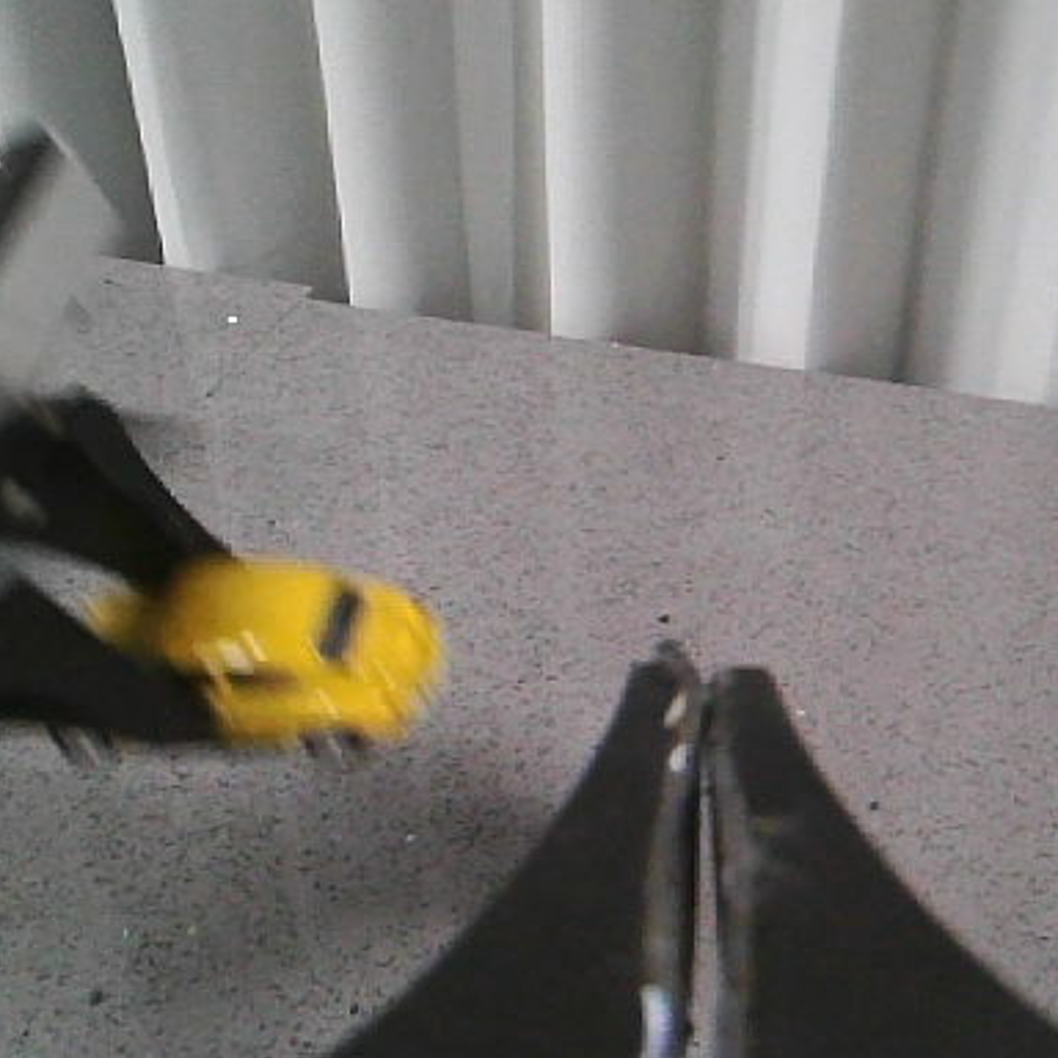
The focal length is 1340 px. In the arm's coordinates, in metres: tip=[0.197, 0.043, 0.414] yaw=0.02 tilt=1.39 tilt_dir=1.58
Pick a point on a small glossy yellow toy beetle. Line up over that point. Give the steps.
Small glossy yellow toy beetle: pixel (312, 654)
Going straight down, the gripper lands: below the image
Gap right in the image ≈ -0.097 m
Gap up in the image ≈ 0.181 m
Image right, in the arm's axes = (cos(yaw), sin(yaw)) = (cos(0.02), sin(0.02)) = (1.000, 0.020)
Image up, in the arm's axes = (-sin(yaw), cos(yaw)) = (-0.020, 1.000)
Move = gap right × image right + gap up × image up = -0.097 × (1.000, 0.020) + 0.181 × (-0.020, 1.000) = (-0.101, 0.179) m
Target = tip + move = (0.197, 0.043) + (-0.101, 0.179) = (0.096, 0.222) m
Length of the move = √((-0.101)² + 0.179²) = 0.206 m
Lined up before the move (within 0.02 m)? 0.206 ≥ 0.02, so no
